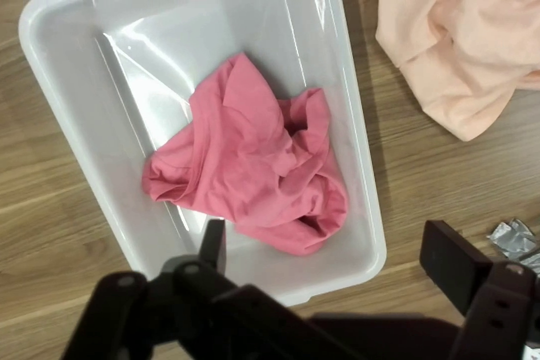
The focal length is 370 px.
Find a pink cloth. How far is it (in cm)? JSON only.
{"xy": [244, 168], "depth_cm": 42.3}
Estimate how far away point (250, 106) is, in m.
0.401
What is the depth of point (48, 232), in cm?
49.4
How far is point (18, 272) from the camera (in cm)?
51.7
